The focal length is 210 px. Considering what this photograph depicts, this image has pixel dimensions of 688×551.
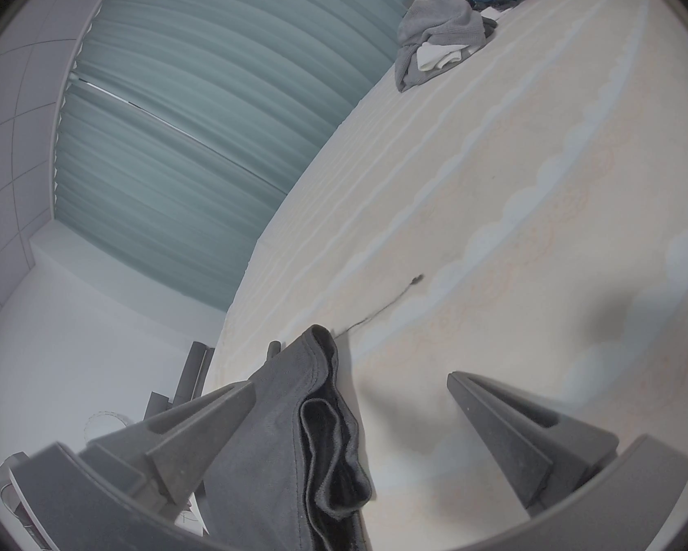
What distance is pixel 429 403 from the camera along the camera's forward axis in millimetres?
81

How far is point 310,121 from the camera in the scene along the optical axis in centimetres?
120.3

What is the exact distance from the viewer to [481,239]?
9.7 cm

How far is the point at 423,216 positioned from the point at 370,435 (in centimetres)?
14.1

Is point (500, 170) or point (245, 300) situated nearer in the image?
point (500, 170)

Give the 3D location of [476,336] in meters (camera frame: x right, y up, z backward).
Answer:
(0.057, -0.026, -0.079)

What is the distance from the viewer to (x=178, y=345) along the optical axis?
187.0 centimetres

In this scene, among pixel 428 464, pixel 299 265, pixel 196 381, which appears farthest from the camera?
pixel 196 381

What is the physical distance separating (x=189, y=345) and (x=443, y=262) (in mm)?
2559

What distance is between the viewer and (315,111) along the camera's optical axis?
1165 mm

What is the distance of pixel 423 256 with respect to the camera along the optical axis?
12.7cm

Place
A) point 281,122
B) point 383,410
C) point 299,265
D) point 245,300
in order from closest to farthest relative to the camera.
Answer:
point 383,410 < point 299,265 < point 245,300 < point 281,122

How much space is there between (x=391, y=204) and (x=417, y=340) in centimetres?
12.8

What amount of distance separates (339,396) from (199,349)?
2.385 metres

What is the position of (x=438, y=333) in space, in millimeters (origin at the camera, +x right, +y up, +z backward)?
(45, -28, -95)

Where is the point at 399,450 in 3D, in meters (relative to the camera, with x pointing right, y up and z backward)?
(0.025, -0.080, -0.078)

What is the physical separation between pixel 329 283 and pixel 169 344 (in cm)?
256.4

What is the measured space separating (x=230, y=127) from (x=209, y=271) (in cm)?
131.9

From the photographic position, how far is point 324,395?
0.403 feet

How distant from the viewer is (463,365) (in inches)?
3.06

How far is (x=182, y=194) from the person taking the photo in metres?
1.369

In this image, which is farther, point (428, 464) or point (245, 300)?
point (245, 300)
